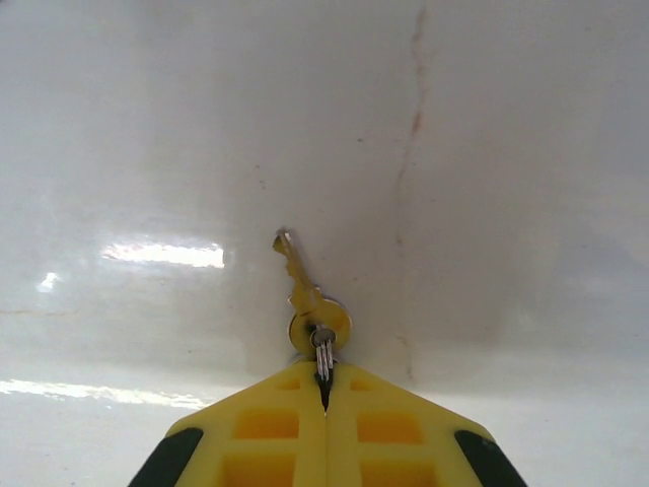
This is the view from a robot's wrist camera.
How far is the key near <304, 294> away from the bare table near <527, 183>?
1) 2.0 inches 2) 3.8 inches 3) 1.0 inches
1

How far is the point at <354, 18> away from the point at <593, 356>?
1) 6.8 inches 2) 3.5 inches
2

How far is the point at <97, 157> away from the point at <248, 188>?
1) 5.2 inches 2) 2.5 inches 3) 1.2 inches
3

How far is the point at <216, 71> away from the point at <95, 315>?
1) 1.5 inches 2) 2.4 inches 3) 3.9 inches
2

Camera-to-point at <593, 356> range?
1) 6.5 inches 2) 11.7 inches 3) 3.6 inches
3

